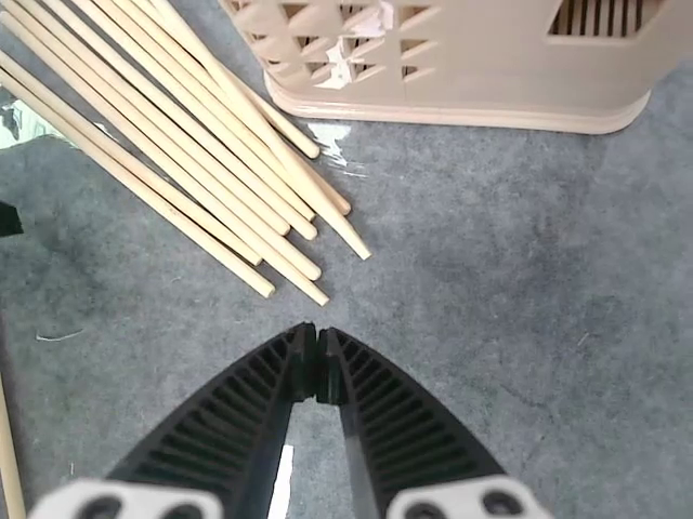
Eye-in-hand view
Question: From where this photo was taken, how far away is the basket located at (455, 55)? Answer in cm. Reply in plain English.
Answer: 15.0 centimetres.

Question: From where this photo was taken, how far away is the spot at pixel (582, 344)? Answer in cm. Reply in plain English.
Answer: 18.1 centimetres.

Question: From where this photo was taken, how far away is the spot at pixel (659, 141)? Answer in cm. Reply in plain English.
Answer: 18.7 centimetres.

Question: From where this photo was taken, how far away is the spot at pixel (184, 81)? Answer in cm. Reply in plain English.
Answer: 20.8 centimetres.

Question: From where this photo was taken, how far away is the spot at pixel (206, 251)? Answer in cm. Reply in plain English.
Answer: 20.2 centimetres.

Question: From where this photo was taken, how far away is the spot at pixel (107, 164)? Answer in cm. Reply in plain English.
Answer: 21.1 centimetres.

